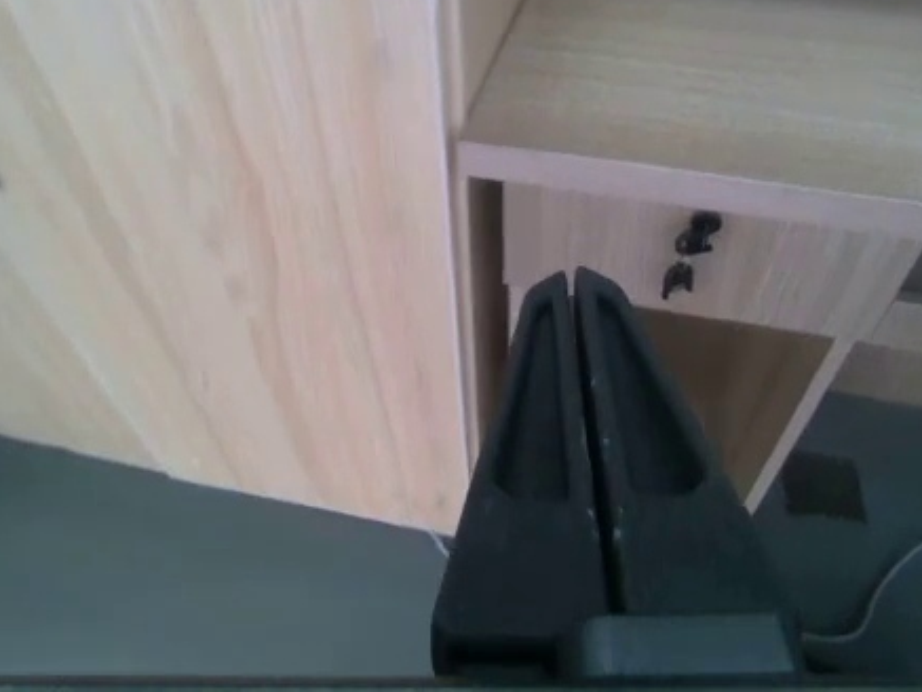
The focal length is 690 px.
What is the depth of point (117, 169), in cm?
55.5
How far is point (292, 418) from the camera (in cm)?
79.7
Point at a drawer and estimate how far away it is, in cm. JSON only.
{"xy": [790, 277], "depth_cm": 52.4}
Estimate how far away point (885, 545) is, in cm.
106.6
